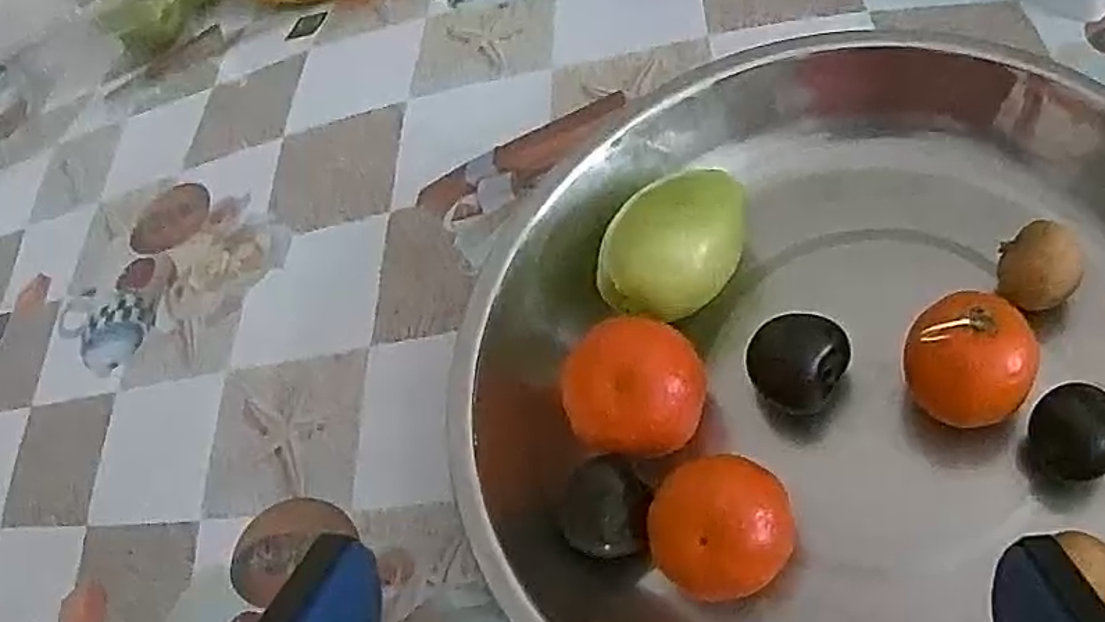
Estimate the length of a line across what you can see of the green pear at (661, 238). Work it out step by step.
Physical size ~ 4.2 cm
Edges: (606, 227), (743, 255)
Size in pixels = sqrt((743 - 606)**2 + (255 - 227)**2) = 140 px
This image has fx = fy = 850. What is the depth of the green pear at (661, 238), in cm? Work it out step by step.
Depth = focal length * physical size / size in pixels = 850 * 4.2 / 140 = 25.5 cm
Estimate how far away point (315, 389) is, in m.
0.289
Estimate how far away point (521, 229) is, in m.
0.264
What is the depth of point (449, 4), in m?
0.394
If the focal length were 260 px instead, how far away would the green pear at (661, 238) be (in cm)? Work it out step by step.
Depth = focal length * physical size / size in pixels = 260 * 4.2 / 140 = 7.8 cm
